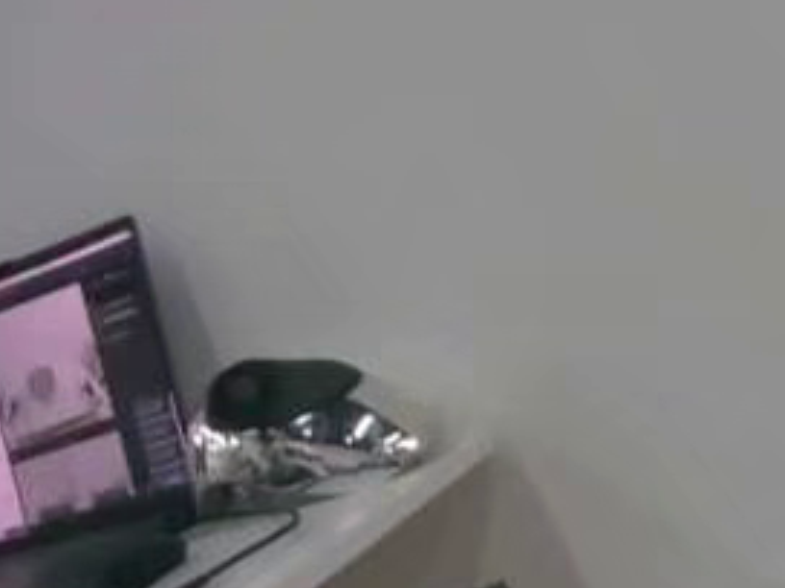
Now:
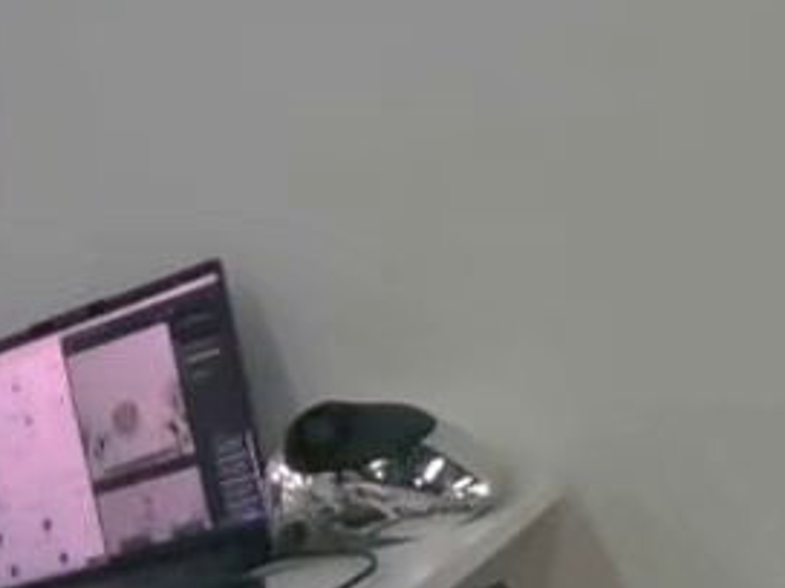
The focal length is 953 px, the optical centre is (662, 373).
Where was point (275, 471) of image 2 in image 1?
[198, 432]
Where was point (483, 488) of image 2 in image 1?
[413, 443]
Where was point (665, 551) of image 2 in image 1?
[600, 502]
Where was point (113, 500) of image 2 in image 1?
[31, 468]
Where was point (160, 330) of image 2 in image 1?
[72, 290]
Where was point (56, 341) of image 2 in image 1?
out of view
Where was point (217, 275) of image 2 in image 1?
[131, 232]
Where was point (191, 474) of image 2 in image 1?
[112, 438]
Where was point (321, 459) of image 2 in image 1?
[245, 418]
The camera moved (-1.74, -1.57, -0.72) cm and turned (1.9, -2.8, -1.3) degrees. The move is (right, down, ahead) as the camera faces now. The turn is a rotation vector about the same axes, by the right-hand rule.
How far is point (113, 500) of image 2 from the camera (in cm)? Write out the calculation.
Same point in image 1: (31, 468)
Lens distortion: too large to triangulate
Depth ≈ 88.7 cm
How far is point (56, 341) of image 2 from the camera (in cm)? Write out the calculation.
Same point in image 1: out of view, so can't triangulate
Depth ≈ 90.2 cm
